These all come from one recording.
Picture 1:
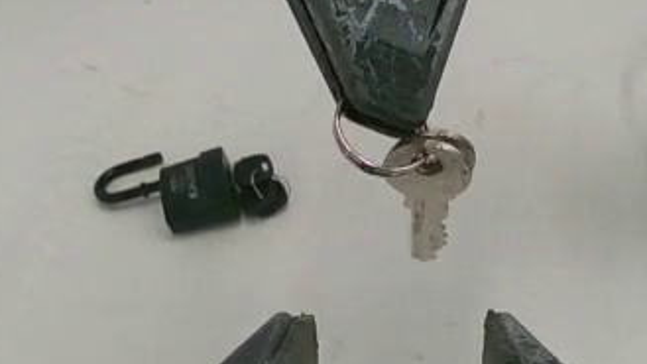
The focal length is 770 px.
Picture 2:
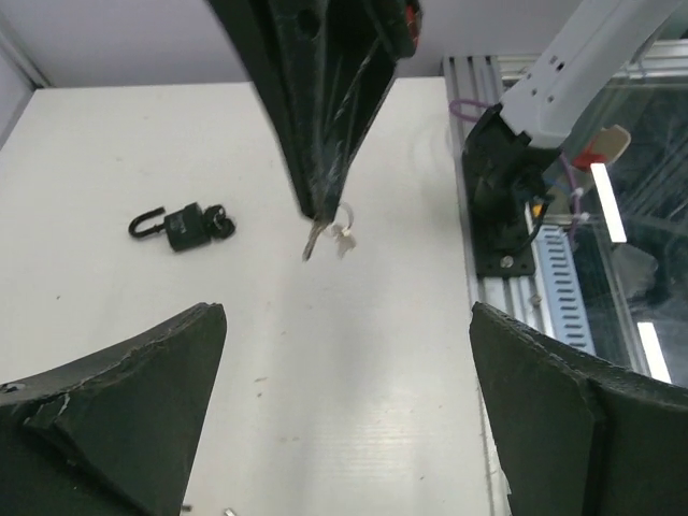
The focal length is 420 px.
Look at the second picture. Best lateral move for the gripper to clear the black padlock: right.
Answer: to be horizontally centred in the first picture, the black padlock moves right.
